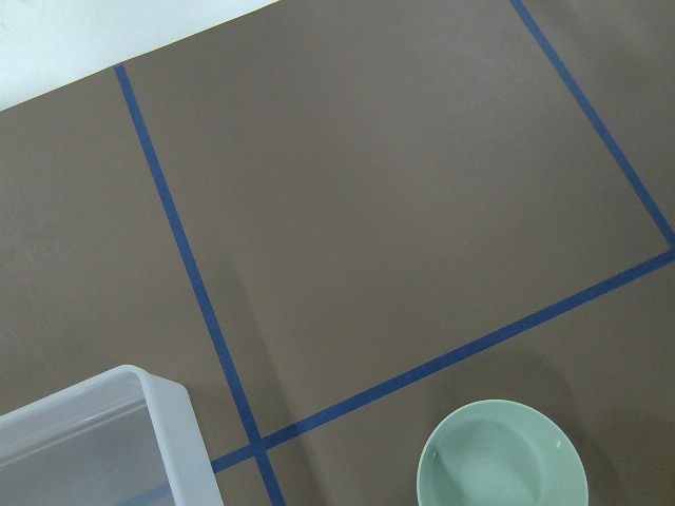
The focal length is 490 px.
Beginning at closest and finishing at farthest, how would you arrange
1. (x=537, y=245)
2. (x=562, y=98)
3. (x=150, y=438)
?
(x=150, y=438) < (x=537, y=245) < (x=562, y=98)

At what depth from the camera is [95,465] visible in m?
0.399

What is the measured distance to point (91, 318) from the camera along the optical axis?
0.432 metres

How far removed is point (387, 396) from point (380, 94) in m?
0.285

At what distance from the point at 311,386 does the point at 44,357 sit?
23.4cm

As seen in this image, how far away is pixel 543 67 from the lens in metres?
0.481

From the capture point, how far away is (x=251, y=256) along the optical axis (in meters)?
0.441

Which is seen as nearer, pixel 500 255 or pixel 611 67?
pixel 500 255

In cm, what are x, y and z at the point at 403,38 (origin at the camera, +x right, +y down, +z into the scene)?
(6.6, -22.0, 49.7)

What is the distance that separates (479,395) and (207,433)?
225mm

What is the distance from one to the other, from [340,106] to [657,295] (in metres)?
0.330

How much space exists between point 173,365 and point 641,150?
464 millimetres

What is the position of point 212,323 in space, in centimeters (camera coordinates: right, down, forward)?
(-10.9, 5.8, 42.6)

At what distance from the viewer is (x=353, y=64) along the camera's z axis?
491mm

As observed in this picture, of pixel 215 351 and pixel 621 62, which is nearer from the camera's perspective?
pixel 215 351

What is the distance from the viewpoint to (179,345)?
42.2cm

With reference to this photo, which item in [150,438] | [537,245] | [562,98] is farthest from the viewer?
[562,98]

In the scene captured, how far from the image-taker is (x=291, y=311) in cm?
42.6

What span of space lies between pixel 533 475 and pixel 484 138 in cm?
29.5

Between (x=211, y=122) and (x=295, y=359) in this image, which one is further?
(x=211, y=122)

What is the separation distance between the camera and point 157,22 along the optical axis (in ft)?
1.758

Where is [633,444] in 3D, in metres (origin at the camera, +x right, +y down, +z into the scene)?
(0.234, 0.150, 0.387)

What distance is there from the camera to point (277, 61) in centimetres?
49.6
